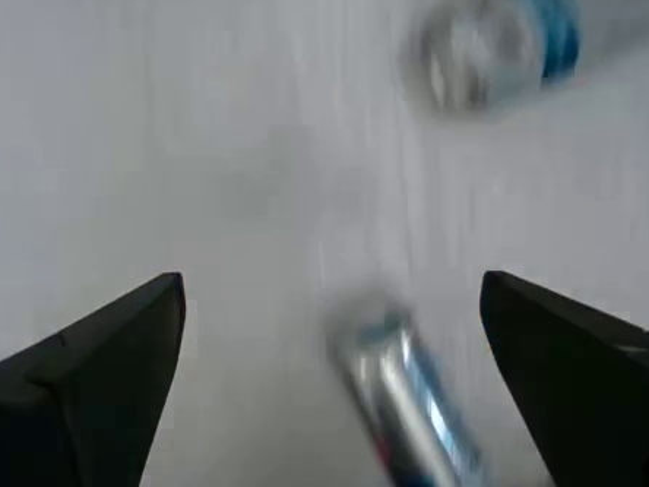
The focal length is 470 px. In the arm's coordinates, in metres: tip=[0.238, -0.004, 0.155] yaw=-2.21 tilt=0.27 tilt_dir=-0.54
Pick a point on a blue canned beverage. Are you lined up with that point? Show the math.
Blue canned beverage: pixel (426, 448)
Where the gripper would land: (314, 227)
Error right in the picture ≈ 0.058 m
Error up in the picture ≈ -0.109 m
Picture right, in the arm's axes = (cos(yaw), sin(yaw)) = (cos(-2.21), sin(-2.21)) = (-0.597, -0.803)
Picture up, in the arm's axes = (-sin(yaw), cos(yaw)) = (0.803, -0.597)
Move = error right * picture right + error up * picture up = 0.058 * (-0.597, -0.803) + (-0.109) * (0.803, -0.597) = (-0.122, 0.018) m
Goal = tip + move = (0.238, -0.004) + (-0.122, 0.018) = (0.116, 0.014) m
Distance to move = sqrt((-0.122)^2 + 0.018^2) = 0.123 m
Lined up (within 0.02 m)? 0.123 >= 0.02, so no
